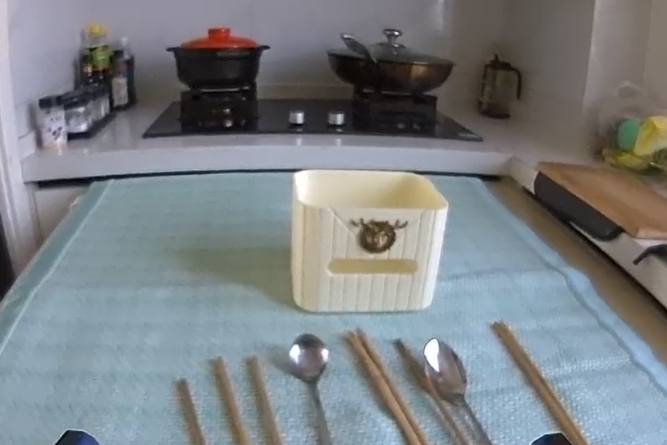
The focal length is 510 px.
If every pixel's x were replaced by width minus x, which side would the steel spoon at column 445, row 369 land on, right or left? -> left
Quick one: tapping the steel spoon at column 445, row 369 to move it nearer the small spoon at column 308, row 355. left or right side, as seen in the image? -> right
